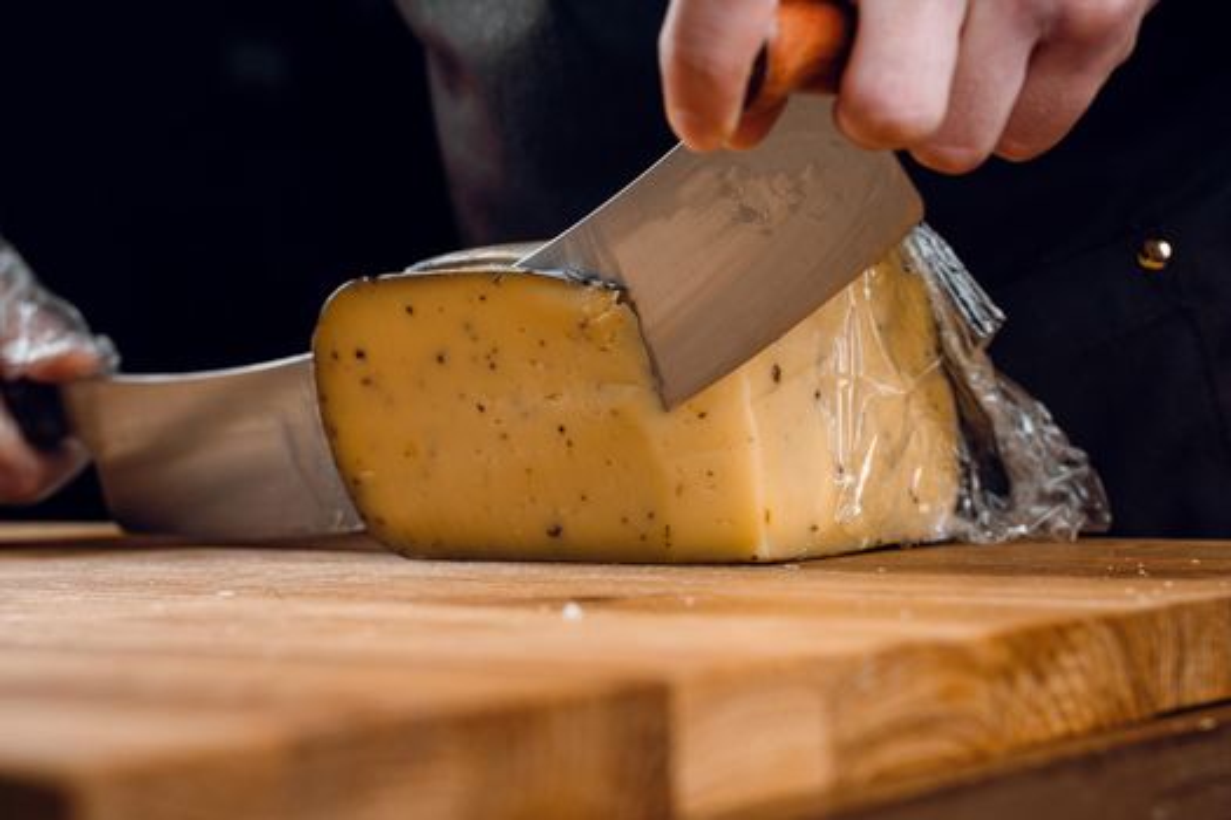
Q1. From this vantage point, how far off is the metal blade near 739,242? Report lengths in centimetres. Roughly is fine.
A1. 56

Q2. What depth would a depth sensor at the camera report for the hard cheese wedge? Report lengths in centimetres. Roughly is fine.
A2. 57

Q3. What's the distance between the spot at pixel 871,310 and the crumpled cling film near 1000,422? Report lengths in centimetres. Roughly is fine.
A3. 4

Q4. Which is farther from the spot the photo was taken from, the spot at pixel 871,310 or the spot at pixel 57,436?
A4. spot at pixel 57,436

